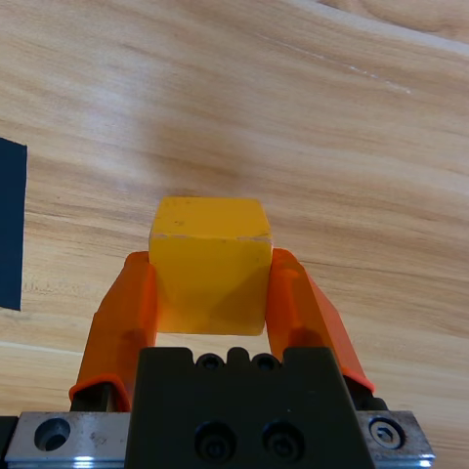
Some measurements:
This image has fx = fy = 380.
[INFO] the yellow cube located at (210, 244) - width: 4.0 centimetres
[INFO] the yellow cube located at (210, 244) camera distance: 12.6 centimetres
